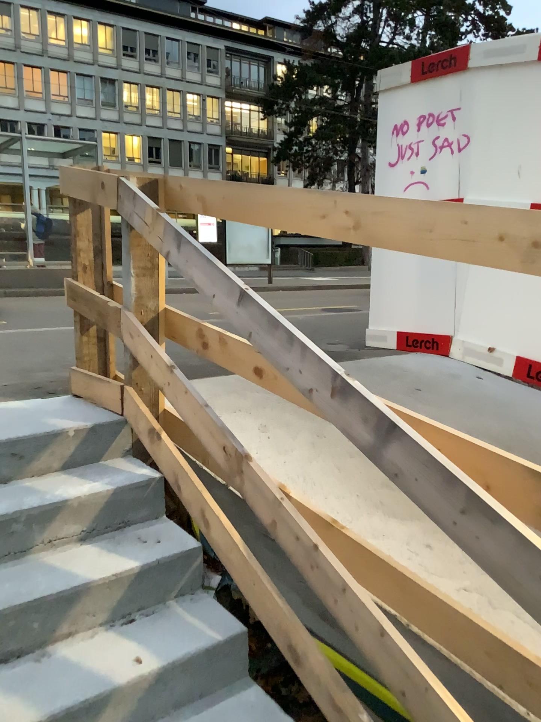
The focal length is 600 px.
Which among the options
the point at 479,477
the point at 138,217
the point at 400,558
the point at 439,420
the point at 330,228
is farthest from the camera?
the point at 439,420

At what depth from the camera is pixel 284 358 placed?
1.62 metres

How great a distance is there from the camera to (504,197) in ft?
12.6

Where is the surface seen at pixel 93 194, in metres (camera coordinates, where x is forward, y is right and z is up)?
(2.53, -0.74, 0.67)

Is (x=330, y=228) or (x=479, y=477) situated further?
(x=330, y=228)

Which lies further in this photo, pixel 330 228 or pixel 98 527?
pixel 98 527

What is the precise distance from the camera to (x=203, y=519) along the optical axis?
6.53 ft

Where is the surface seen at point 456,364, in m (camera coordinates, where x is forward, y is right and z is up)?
(4.20, 1.31, -0.08)

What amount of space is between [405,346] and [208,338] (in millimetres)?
2732

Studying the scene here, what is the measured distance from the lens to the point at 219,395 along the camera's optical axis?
313 cm

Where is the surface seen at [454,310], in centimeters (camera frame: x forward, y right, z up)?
(430, 132, 31)

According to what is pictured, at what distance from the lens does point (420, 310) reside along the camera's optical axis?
179 inches

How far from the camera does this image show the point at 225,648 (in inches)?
73.0

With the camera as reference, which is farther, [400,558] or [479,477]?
[400,558]

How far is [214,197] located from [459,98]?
8.93ft

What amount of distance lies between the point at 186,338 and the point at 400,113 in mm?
3111

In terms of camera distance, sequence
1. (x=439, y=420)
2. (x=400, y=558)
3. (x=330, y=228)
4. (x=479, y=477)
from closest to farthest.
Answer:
(x=479, y=477) < (x=330, y=228) < (x=400, y=558) < (x=439, y=420)

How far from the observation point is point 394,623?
1473 millimetres

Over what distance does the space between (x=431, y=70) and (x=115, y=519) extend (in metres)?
3.67

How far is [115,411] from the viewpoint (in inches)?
99.7

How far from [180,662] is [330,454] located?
3.60 feet

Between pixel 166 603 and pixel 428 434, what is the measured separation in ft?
3.75

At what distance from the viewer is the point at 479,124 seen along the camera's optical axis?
3932mm
